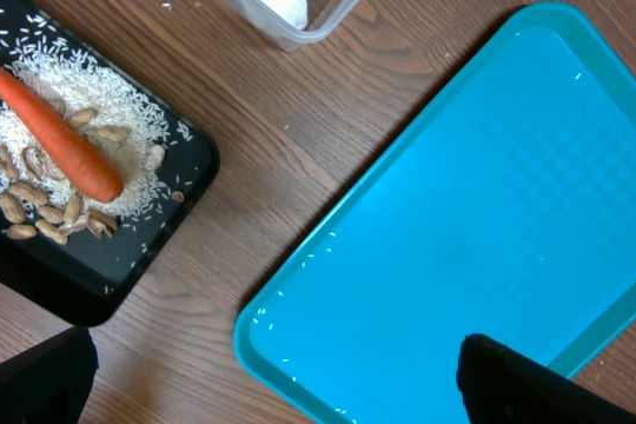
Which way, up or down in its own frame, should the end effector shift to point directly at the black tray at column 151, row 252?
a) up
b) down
b) down
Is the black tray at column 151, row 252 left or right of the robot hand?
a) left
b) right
a) left
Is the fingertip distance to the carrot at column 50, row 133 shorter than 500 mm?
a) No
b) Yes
b) Yes
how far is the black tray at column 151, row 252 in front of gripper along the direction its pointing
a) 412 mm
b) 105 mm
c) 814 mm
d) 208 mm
d) 208 mm
